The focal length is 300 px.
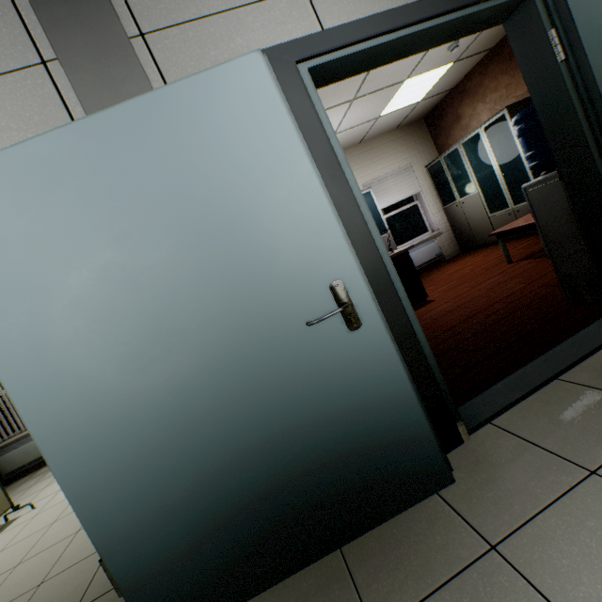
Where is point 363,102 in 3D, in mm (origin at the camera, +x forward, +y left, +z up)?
(4973, -1033, 3271)

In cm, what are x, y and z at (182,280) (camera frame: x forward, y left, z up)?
(119, 47, 8)

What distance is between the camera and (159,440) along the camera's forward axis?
47.3 inches

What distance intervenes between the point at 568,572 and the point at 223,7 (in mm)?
2528

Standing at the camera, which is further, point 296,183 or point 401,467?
point 401,467

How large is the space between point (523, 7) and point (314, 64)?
55.9 inches

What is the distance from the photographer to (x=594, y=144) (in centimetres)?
181

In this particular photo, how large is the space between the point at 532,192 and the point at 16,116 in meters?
3.20

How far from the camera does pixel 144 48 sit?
4.35ft

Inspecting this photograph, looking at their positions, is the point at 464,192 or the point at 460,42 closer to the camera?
the point at 460,42

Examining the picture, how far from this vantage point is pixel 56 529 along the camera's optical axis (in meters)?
2.81

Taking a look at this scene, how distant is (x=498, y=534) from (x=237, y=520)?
39.3 inches

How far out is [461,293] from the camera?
4125 millimetres

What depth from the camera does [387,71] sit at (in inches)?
171

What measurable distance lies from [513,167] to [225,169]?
5920 mm

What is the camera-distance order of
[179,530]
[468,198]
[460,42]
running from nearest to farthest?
[179,530] < [460,42] < [468,198]

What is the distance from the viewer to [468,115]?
240 inches

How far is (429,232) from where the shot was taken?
23.9 feet

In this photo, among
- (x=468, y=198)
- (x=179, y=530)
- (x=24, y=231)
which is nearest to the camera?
(x=24, y=231)

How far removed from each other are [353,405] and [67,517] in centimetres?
345

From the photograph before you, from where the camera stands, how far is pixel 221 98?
1.19 meters

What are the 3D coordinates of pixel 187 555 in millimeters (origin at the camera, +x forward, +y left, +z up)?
(1229, 463, -1038)

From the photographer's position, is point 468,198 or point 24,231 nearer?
point 24,231
